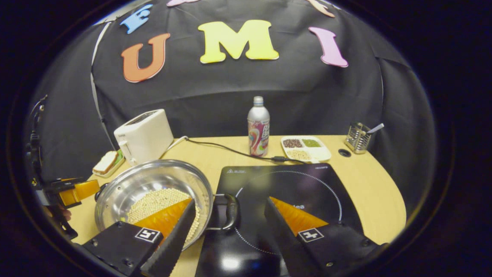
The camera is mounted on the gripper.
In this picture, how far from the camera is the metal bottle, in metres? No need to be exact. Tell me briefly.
It's about 0.38 m away.
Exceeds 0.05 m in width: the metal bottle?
Yep
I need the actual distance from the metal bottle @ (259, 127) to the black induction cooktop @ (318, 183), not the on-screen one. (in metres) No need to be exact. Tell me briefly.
Approximately 0.23 m.
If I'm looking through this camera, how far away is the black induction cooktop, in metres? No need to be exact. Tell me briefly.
Depth: 0.24 m.
